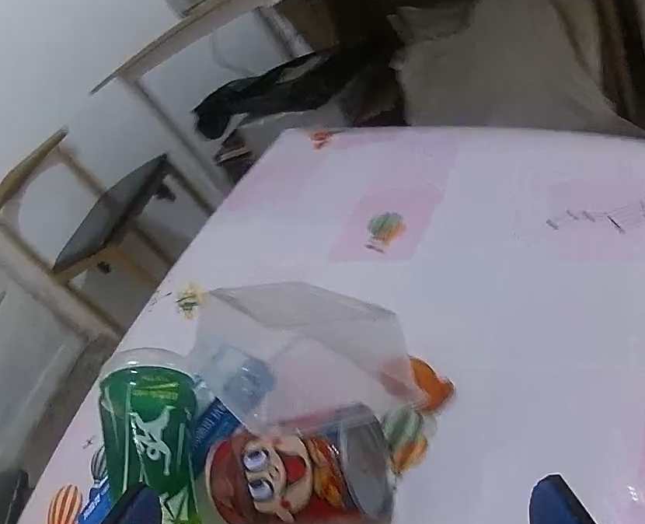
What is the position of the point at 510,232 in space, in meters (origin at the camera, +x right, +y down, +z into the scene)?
(0.145, -0.027, 0.356)

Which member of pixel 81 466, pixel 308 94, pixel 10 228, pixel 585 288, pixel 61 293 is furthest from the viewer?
pixel 61 293

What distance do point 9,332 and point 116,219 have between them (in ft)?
2.545

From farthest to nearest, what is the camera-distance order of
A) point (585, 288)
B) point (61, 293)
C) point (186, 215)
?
point (186, 215), point (61, 293), point (585, 288)

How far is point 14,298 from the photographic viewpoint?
4.977ft

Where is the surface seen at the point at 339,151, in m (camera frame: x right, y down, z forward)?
(0.021, -0.143, 0.609)

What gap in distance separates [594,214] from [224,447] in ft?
1.014

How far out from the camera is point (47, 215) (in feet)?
4.633

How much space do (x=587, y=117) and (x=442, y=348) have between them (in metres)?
1.025

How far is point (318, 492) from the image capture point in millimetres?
210

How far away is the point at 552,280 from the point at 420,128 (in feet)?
1.001

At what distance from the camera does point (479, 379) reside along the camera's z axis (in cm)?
27.7

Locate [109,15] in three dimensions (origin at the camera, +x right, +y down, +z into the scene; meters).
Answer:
(-0.769, -0.948, 1.477)

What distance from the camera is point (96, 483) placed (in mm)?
380

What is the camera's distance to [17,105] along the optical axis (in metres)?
1.301

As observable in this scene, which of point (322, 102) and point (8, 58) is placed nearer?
point (322, 102)

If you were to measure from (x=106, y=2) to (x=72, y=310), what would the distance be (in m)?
1.160

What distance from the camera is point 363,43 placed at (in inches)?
44.68

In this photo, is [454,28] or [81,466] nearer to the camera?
[81,466]

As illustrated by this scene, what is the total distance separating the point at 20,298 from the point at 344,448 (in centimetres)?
174.2

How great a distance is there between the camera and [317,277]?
0.436 metres

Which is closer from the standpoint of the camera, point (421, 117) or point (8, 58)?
point (421, 117)

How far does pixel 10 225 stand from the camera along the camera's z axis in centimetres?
131.6
